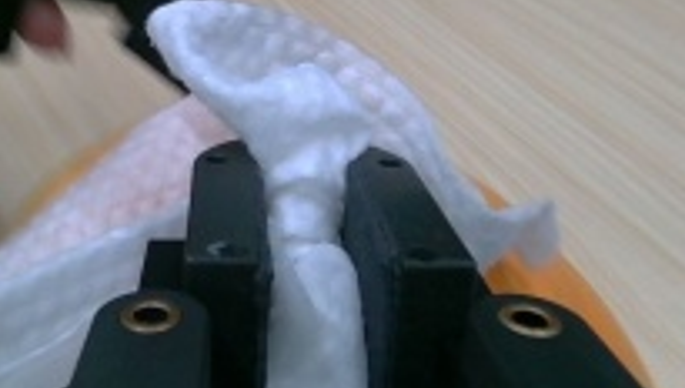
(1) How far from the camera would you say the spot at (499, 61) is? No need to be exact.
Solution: 324 millimetres
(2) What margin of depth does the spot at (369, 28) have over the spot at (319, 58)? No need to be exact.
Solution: 193 millimetres
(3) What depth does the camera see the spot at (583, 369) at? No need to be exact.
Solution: 66 millimetres
